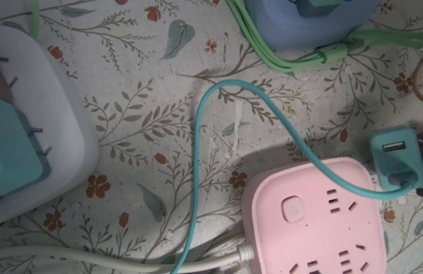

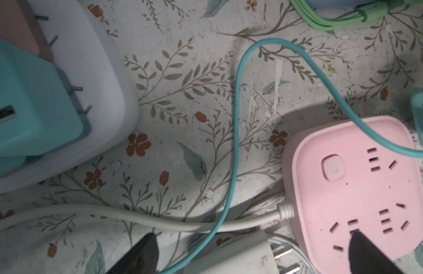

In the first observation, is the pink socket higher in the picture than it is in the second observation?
no
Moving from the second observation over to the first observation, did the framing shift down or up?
up
